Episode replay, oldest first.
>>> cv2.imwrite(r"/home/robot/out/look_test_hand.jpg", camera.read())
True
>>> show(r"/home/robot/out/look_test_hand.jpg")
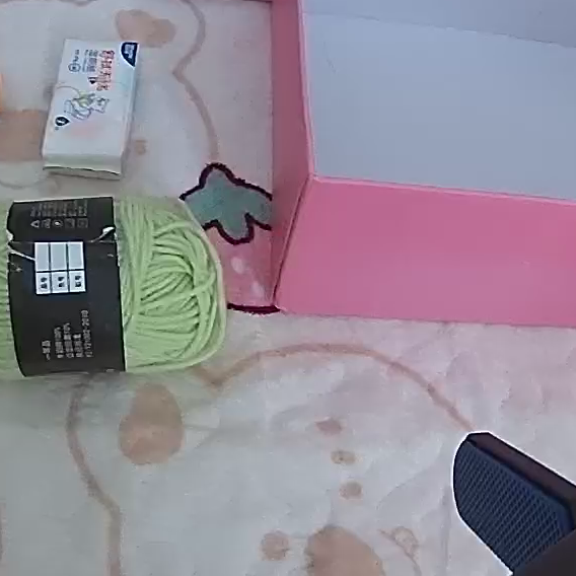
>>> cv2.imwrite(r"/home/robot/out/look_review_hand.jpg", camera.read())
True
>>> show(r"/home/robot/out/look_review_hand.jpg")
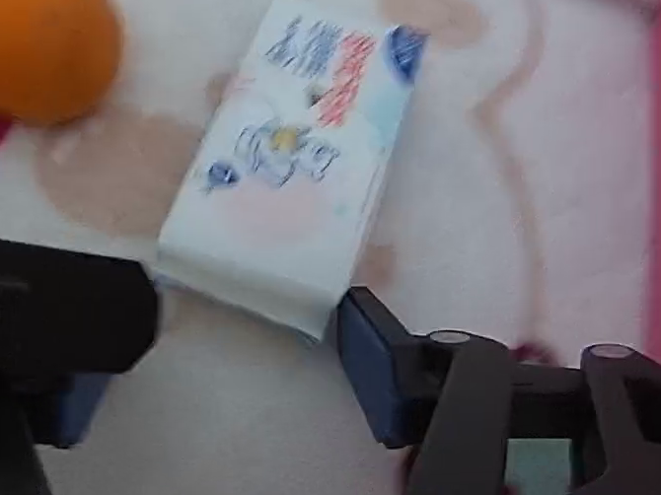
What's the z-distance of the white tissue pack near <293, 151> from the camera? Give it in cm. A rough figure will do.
17 cm
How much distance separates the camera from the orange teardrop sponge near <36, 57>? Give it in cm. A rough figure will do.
17 cm
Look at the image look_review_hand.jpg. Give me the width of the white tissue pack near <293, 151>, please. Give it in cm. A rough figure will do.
4 cm
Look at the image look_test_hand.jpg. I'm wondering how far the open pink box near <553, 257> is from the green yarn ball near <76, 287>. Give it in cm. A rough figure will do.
19 cm
